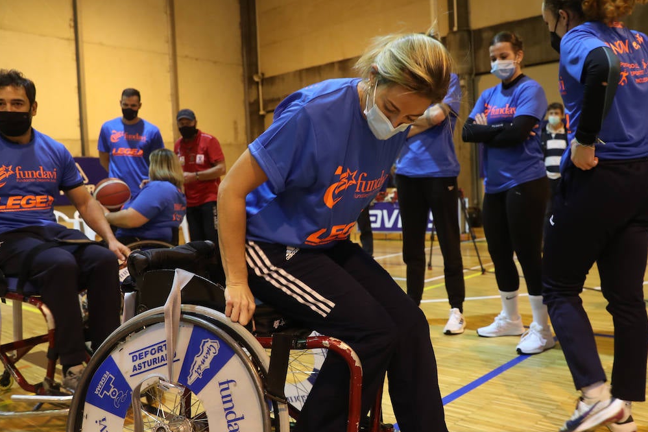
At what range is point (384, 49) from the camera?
141 centimetres

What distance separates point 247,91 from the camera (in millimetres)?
13348

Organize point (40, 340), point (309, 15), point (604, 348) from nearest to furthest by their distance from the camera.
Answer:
point (40, 340) < point (604, 348) < point (309, 15)

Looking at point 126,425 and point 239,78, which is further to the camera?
point 239,78

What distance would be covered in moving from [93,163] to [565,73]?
9.56 meters

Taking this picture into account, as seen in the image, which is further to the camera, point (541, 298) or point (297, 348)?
point (541, 298)

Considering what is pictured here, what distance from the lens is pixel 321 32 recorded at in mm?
12057

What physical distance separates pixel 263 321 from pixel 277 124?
1.60 feet

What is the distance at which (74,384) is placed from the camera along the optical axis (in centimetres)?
231

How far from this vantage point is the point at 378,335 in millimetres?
1413

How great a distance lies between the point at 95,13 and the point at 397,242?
274 inches

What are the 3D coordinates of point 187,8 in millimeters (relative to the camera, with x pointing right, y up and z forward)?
(-2738, 4205, 12327)

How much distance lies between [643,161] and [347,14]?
10.4 m

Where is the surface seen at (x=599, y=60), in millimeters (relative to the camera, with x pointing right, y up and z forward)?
(797, 449, 1674)

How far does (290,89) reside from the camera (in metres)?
12.6

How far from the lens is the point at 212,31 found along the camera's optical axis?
502 inches

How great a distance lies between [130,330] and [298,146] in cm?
57

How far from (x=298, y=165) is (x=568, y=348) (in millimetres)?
1133

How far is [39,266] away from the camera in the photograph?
227cm

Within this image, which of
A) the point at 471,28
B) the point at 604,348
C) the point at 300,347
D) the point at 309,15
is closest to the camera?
the point at 300,347

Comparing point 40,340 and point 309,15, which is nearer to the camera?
point 40,340

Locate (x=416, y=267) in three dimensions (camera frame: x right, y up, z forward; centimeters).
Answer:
(51, -29, 327)

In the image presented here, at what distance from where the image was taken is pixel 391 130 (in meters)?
1.43
